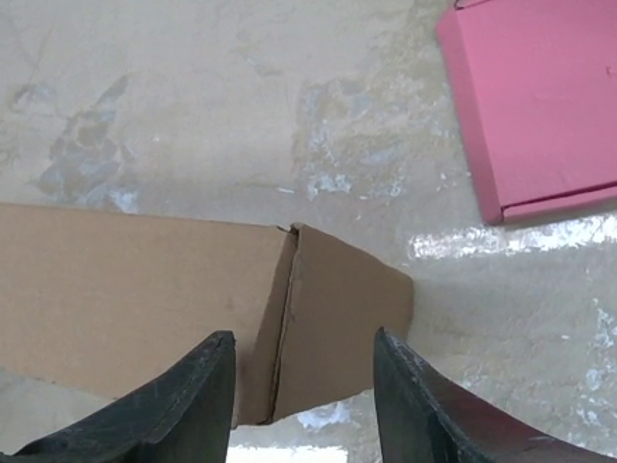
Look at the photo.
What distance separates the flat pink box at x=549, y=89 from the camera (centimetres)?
~30.0 cm.
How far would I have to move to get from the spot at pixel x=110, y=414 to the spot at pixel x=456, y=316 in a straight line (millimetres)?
~266 mm.
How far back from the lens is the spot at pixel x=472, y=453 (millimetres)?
~66 mm.
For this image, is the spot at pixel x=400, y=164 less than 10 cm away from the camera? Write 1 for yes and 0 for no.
0
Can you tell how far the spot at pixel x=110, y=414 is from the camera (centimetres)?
~8.6 cm.
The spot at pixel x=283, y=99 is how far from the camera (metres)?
~0.386 m.
